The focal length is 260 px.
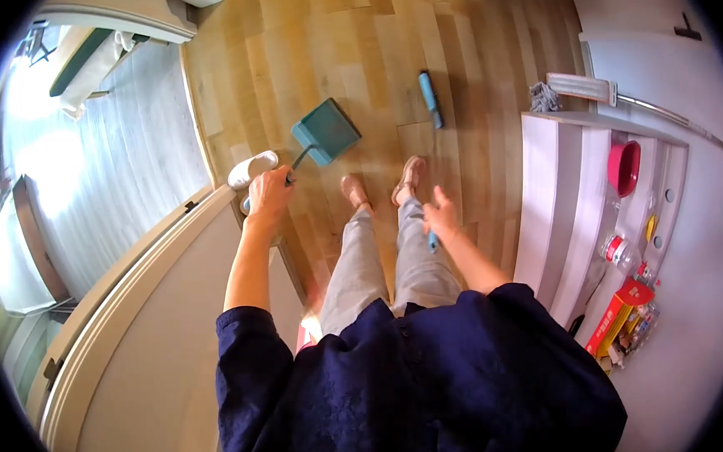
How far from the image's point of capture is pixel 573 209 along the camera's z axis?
3.438 ft

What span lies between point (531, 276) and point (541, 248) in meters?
0.251

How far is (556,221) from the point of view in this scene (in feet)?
3.527

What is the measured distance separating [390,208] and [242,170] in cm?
75.2

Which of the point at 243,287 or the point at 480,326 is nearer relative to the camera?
the point at 480,326

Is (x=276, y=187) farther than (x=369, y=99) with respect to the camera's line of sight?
No

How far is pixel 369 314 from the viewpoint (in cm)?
47.0

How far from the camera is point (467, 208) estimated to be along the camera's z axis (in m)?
1.282

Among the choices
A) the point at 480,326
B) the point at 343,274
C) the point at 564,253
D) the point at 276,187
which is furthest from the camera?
the point at 564,253

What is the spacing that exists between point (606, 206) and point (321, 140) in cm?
143.6

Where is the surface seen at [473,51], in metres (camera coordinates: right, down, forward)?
(0.548, -0.860, 0.956)

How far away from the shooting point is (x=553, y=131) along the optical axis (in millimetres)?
873

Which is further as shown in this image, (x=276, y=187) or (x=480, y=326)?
(x=276, y=187)

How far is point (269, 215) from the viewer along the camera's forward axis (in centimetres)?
40.2

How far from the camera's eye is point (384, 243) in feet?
4.631

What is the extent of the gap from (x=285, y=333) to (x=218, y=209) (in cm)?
62.4

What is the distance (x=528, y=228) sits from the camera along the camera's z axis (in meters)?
1.304

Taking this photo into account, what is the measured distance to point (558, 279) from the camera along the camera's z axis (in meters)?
1.256

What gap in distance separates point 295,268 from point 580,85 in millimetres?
1885

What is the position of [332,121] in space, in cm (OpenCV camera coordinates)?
(-12.5, -44.2, 101.7)

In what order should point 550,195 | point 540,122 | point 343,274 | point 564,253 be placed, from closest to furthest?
point 343,274
point 540,122
point 550,195
point 564,253

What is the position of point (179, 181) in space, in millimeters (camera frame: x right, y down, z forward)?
(-976, -234, 1103)

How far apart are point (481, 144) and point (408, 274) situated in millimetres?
899
